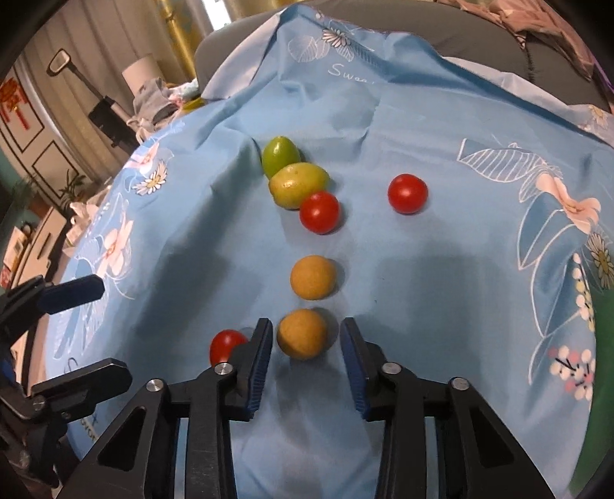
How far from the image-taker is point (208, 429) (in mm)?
49

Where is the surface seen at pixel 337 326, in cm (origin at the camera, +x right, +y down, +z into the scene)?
(1.8, 3.6, 13.0)

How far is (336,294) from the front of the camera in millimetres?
141

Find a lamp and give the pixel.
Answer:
[141, 73]

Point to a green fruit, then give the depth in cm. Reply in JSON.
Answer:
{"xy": [279, 153], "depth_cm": 17.3}

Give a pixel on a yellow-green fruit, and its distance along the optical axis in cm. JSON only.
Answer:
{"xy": [298, 184], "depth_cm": 16.1}

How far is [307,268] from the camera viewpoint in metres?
0.130

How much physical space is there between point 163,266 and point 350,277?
0.125 meters

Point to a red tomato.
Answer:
(225, 344)

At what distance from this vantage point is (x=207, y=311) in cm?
15.1

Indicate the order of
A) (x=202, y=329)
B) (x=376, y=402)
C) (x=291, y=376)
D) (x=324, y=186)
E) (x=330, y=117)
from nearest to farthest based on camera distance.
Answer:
(x=376, y=402), (x=291, y=376), (x=202, y=329), (x=324, y=186), (x=330, y=117)

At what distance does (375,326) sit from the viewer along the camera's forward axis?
0.411 ft

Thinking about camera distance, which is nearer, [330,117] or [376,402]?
[376,402]

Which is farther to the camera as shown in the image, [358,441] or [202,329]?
[202,329]

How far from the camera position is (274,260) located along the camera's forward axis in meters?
0.162

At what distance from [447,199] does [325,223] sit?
0.099 m

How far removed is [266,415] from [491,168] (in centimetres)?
24.3

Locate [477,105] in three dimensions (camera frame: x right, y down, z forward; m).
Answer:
(0.267, -0.244, 0.230)

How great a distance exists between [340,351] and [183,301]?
0.110 m

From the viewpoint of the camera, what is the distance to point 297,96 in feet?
0.944

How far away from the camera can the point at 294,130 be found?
19.4 centimetres
